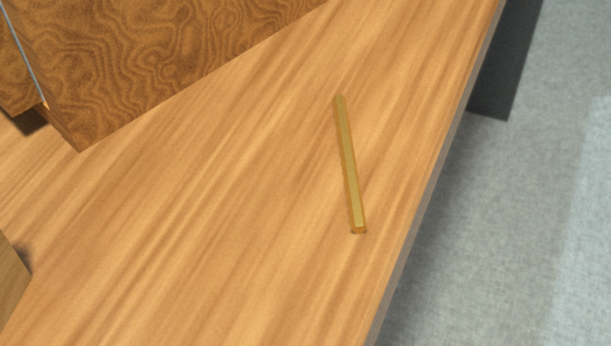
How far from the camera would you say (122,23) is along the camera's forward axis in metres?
0.22

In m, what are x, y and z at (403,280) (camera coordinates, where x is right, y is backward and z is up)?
(0.152, -1.001, -0.166)

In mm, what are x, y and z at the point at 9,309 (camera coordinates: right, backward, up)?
(-89, -193, -41)

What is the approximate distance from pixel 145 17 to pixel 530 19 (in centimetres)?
94.3

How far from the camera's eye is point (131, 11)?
22.0cm

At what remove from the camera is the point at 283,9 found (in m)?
0.28

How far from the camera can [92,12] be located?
0.21 m

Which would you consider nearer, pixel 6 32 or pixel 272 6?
pixel 6 32

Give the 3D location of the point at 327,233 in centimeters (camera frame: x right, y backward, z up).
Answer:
(0.7, -21.1, -2.0)

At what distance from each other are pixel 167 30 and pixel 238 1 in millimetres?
34

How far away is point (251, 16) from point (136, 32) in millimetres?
55

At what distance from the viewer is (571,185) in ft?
3.66

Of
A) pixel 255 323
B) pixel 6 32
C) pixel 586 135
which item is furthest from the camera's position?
pixel 586 135

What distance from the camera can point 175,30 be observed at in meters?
0.24

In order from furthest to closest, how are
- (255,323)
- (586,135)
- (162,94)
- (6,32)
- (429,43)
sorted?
(586,135) → (429,43) → (162,94) → (6,32) → (255,323)

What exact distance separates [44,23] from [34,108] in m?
0.06

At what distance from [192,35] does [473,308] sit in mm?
818

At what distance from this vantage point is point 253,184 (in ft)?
0.74

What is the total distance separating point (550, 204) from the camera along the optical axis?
1.09 m

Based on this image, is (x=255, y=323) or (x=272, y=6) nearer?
(x=255, y=323)

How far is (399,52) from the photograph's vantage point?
0.889 ft

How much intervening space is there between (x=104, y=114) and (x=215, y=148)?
4.2cm
